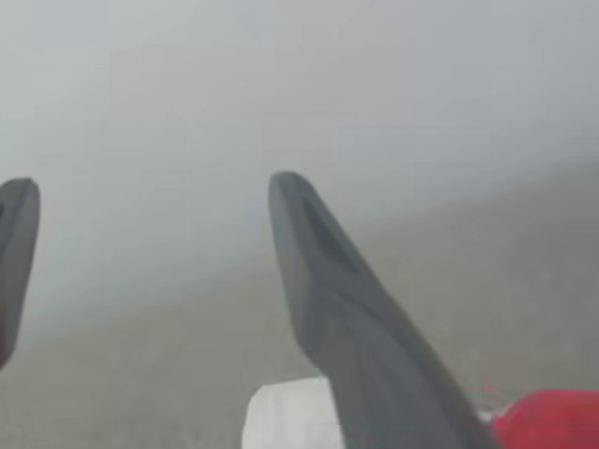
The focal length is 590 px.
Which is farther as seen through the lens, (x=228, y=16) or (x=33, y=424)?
(x=228, y=16)

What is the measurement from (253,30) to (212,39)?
38 mm

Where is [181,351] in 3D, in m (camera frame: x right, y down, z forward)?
(-0.079, 0.085, 0.391)

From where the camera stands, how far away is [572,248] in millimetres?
446

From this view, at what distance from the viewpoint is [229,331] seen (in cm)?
40.4

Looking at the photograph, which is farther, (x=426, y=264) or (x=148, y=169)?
(x=148, y=169)

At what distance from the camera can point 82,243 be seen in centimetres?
55.6

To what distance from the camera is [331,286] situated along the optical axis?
8.2 centimetres

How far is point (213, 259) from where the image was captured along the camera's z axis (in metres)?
0.612

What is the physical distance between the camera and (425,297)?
1.364 ft

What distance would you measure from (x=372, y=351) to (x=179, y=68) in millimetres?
475

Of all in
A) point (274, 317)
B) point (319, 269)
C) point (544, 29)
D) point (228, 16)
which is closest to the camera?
point (319, 269)

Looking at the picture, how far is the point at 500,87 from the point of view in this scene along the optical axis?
633 millimetres

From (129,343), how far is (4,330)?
338 millimetres

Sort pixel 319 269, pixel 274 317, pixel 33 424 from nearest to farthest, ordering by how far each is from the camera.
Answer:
1. pixel 319 269
2. pixel 33 424
3. pixel 274 317

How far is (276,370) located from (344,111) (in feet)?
0.990

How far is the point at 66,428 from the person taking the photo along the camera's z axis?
337mm

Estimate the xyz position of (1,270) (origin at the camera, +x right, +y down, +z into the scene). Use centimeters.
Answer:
(-4.3, 0.7, 7.9)

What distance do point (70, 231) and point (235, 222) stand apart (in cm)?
16.6

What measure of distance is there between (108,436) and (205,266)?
293 millimetres

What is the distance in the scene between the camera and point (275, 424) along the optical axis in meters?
0.328

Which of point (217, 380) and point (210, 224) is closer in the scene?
point (217, 380)

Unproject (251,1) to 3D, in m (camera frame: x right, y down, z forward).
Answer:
(-0.041, -0.199, 0.503)
